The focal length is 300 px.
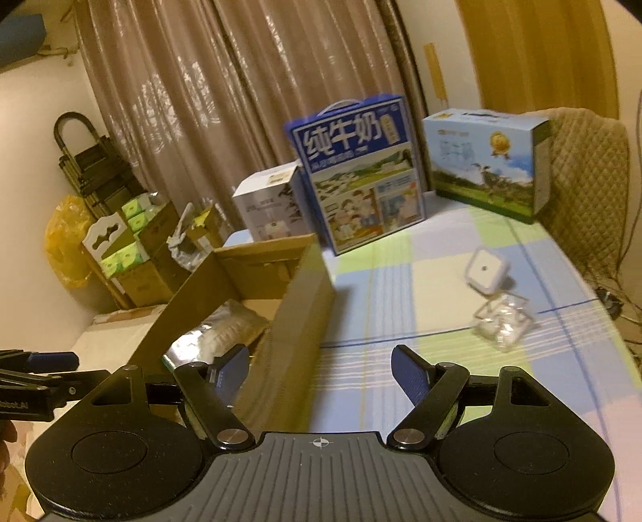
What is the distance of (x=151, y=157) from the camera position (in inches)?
63.60

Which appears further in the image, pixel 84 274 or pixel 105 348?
pixel 84 274

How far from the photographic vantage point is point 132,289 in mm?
1213

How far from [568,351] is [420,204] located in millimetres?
423

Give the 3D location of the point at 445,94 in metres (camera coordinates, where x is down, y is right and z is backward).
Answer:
(-0.638, 0.429, -0.837)

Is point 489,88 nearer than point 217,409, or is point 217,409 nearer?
point 217,409

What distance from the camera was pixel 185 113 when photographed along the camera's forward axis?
1.416 m

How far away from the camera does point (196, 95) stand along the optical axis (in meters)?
1.333

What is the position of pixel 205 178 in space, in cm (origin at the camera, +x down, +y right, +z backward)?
(-60.3, -71.0, -166.7)

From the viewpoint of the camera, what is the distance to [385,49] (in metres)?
1.069

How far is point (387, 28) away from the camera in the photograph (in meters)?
1.013

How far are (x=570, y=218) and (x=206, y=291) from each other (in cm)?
92.6

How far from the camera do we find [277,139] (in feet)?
4.791

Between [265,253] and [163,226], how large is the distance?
102.4cm

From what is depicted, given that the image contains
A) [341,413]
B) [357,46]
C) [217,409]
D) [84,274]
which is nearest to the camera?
[217,409]

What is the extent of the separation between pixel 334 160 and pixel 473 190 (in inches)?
12.79

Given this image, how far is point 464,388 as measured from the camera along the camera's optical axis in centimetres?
7.8

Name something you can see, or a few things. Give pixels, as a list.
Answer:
- clear crinkly bag [502, 321]
